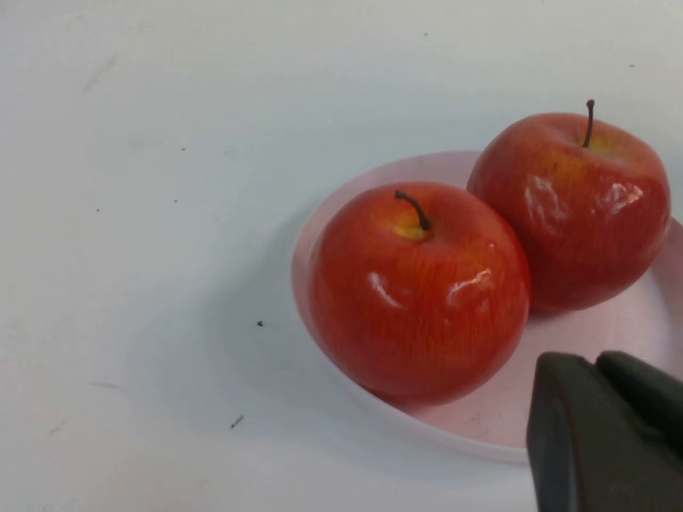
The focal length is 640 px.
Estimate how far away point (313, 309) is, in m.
0.232
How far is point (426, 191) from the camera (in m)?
0.232
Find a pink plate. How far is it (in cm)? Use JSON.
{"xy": [638, 322], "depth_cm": 27.9}
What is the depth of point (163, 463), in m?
0.235
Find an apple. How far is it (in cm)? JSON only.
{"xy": [421, 282], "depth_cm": 20.1}
